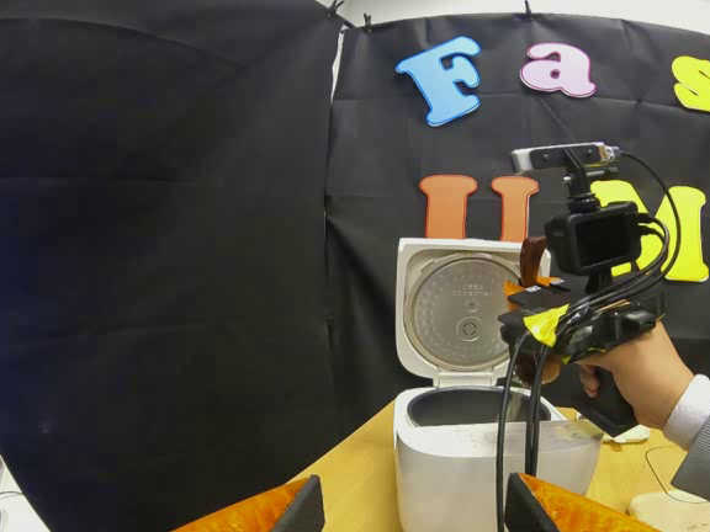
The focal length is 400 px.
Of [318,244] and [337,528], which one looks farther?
[318,244]

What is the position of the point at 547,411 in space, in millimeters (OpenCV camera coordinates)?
(244, 212, 428)

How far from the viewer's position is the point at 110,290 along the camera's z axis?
64.7cm

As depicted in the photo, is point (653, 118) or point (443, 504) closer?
point (443, 504)

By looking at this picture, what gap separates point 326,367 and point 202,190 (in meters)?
0.616

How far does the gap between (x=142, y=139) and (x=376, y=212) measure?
631 millimetres

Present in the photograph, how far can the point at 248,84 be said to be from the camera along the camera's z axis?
0.868 metres

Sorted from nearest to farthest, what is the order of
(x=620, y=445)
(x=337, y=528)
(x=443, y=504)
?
(x=443, y=504) → (x=337, y=528) → (x=620, y=445)

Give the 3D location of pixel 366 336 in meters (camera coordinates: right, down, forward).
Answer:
(0.029, 0.217, 1.052)

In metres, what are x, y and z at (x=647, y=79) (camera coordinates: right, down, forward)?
(0.758, -0.638, 0.752)

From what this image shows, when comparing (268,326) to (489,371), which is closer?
(489,371)

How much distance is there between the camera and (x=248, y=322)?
0.884 meters

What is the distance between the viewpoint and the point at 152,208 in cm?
71.6

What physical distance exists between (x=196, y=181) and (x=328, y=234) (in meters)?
0.415

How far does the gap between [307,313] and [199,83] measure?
710 mm

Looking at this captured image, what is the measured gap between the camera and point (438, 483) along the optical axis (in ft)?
0.948

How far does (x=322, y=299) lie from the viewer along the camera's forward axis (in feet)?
3.466

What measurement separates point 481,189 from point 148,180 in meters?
0.792

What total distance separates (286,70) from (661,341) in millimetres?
1087

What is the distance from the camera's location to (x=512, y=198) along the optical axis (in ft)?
3.068

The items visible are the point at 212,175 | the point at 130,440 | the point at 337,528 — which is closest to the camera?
the point at 337,528

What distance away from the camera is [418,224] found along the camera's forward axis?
1016mm

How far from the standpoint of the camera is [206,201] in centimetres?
81.2
